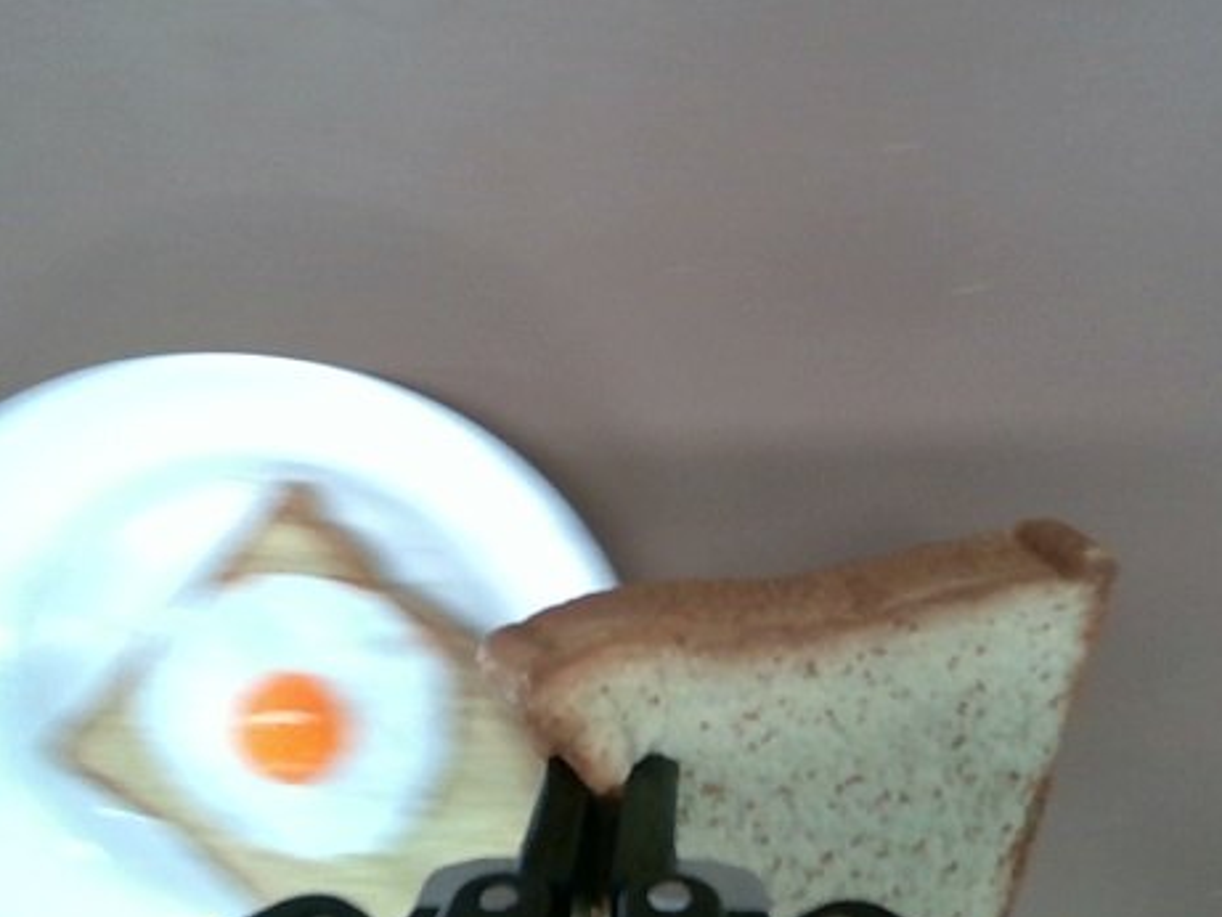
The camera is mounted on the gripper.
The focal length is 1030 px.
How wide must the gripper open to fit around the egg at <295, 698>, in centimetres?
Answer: 9.8
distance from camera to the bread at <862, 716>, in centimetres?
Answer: 17.6
